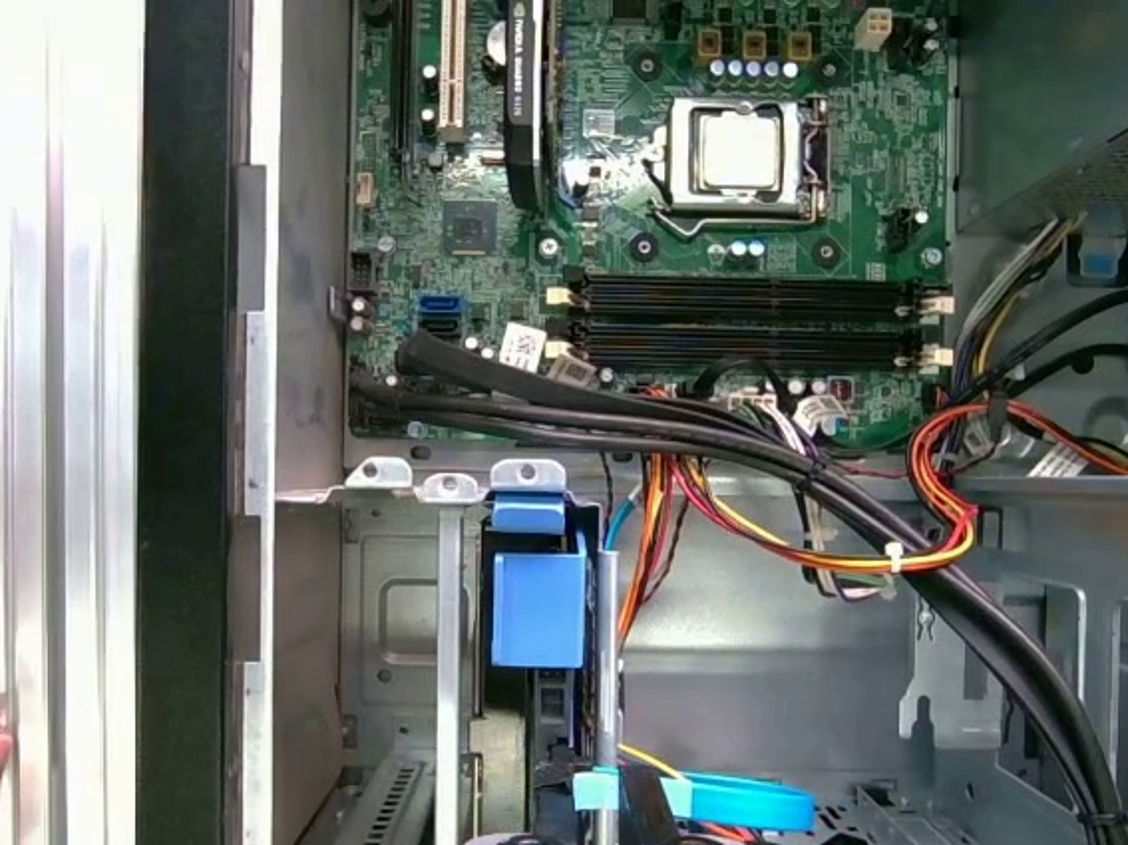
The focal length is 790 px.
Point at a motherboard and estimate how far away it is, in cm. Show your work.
Pixel: (613, 193)
Opposite edges: (353, 223), (945, 223)
Span in pixels = 945 - 353 = 592 px
Physical span ≈ 24.5 cm
Depth = focal length × physical span / span in pixels = 790 × 24.5 / 592 = 32.7 cm
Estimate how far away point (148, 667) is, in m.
0.164
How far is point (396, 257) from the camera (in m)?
0.321
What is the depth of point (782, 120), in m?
0.319
